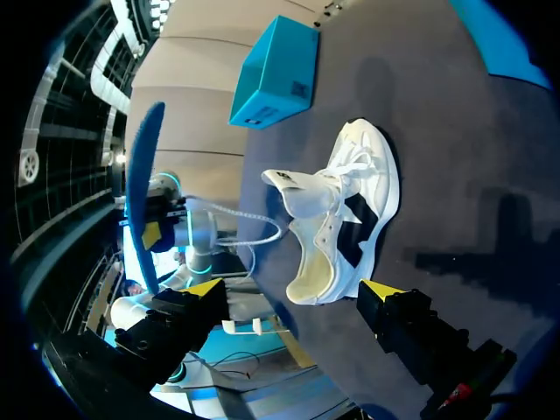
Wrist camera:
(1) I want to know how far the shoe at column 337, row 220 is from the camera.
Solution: About 8.5 inches.
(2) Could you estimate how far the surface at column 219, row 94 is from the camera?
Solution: About 55.4 inches.
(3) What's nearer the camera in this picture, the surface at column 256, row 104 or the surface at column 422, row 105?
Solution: The surface at column 422, row 105.
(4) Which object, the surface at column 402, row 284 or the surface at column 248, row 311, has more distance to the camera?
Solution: The surface at column 248, row 311.
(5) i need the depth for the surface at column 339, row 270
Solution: About 8.8 inches.
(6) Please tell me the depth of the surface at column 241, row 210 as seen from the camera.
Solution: About 36.8 inches.
